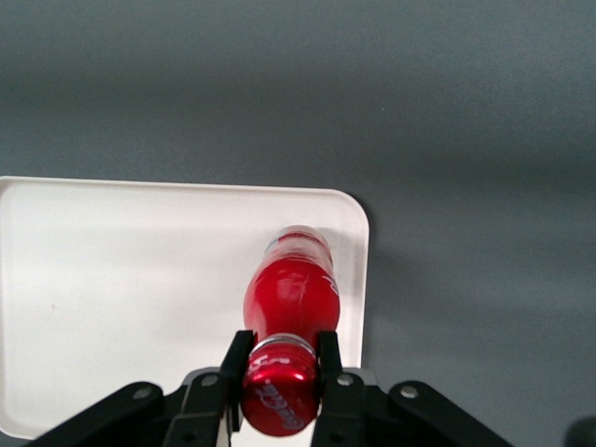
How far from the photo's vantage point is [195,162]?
33.0 cm

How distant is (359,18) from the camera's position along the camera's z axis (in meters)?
0.301

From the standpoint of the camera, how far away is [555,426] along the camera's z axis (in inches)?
11.95

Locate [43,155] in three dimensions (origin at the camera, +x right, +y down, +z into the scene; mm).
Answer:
(-241, -65, 350)

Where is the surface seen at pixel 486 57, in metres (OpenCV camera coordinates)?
(0.151, -0.133, 0.290)

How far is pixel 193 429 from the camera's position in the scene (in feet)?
0.263

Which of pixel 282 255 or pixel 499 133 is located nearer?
pixel 282 255

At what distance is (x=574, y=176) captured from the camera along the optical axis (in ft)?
0.942

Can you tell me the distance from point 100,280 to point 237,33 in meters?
0.259

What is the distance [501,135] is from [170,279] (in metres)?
0.312

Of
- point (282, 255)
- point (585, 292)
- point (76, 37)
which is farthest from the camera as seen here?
point (76, 37)

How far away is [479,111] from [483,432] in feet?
0.894

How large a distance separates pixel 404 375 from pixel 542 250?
156 millimetres

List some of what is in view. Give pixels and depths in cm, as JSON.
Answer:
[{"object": "tray", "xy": [109, 283], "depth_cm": 35.1}]

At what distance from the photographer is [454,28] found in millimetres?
292

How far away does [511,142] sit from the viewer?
0.292 meters

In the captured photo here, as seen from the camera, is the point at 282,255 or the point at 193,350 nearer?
the point at 282,255

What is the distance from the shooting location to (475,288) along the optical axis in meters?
0.304
